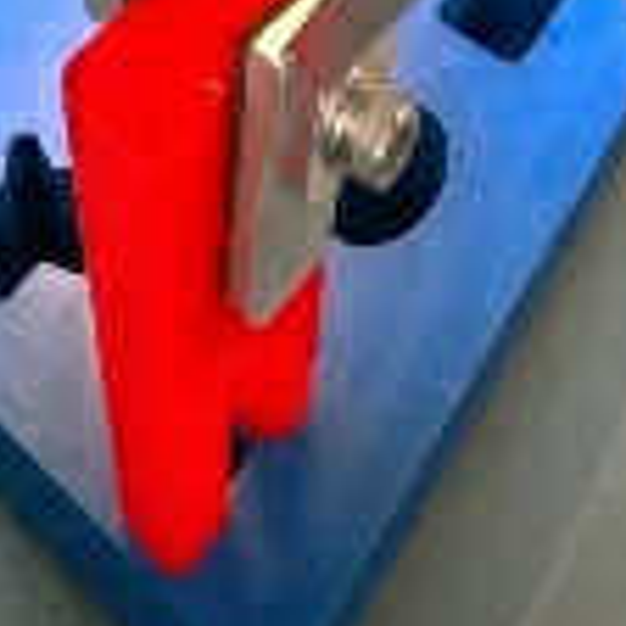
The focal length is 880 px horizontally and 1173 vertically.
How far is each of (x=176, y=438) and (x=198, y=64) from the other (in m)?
0.057

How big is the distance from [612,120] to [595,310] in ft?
0.171

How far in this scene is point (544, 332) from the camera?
0.295m

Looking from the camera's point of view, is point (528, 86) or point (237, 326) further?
point (528, 86)

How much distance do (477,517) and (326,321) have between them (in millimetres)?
71

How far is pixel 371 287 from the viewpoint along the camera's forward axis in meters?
0.235

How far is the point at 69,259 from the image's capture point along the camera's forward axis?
265 millimetres

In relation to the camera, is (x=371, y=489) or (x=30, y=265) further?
(x=30, y=265)

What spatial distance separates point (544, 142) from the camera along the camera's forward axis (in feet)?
0.860

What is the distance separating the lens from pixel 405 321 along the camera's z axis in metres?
0.231

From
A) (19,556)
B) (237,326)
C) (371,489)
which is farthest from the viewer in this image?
(19,556)

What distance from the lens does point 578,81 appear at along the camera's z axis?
0.901 ft

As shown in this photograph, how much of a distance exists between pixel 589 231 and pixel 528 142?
0.065 m

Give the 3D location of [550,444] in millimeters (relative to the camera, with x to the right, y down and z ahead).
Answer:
(70, 30, 277)

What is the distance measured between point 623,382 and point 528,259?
6.7 centimetres

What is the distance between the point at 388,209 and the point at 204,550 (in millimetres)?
127

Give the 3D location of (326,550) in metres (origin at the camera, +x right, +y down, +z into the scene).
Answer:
(0.003, 0.041, 0.200)

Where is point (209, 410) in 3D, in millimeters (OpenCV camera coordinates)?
(-19, 14, 162)

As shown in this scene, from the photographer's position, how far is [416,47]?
0.276 metres

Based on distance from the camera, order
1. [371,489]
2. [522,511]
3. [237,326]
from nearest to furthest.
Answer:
[237,326] → [371,489] → [522,511]

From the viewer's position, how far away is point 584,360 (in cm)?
29.2

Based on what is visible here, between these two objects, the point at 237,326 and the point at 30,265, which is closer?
the point at 237,326

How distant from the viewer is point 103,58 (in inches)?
4.82
